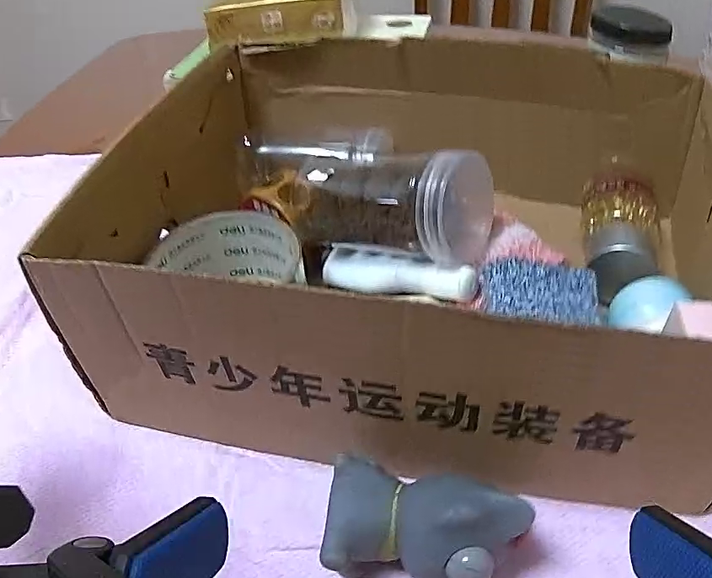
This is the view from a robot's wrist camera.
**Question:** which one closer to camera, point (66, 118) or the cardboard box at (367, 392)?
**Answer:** the cardboard box at (367, 392)

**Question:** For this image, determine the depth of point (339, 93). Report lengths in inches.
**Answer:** 15.2 inches

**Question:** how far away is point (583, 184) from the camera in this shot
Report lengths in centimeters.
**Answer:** 37.5 centimeters

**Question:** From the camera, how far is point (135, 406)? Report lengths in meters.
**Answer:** 0.279 meters

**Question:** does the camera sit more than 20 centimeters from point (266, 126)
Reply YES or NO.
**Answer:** YES

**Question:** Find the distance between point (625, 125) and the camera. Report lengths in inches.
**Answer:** 13.4 inches

